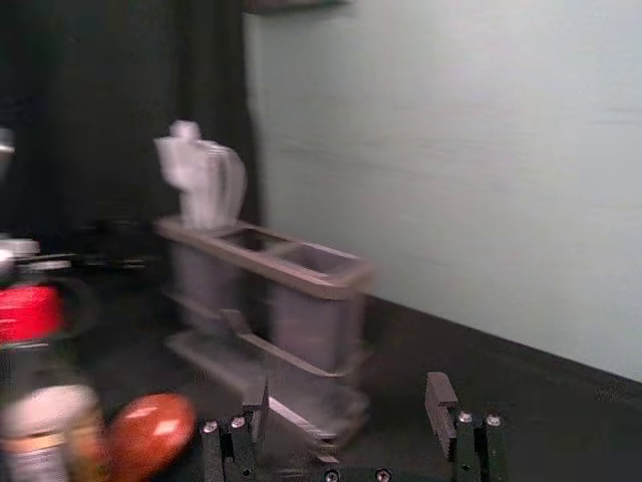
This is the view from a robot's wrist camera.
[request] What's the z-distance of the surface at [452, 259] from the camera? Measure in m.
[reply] 0.837 metres
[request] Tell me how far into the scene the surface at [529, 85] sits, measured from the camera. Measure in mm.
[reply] 669 millimetres
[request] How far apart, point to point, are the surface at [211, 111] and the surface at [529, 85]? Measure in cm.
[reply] 70.1 centimetres
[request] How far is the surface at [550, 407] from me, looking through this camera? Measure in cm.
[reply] 40.0 centimetres
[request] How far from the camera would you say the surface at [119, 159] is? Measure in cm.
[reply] 88.4 centimetres
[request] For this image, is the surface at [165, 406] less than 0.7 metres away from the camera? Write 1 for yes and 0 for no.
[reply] 1
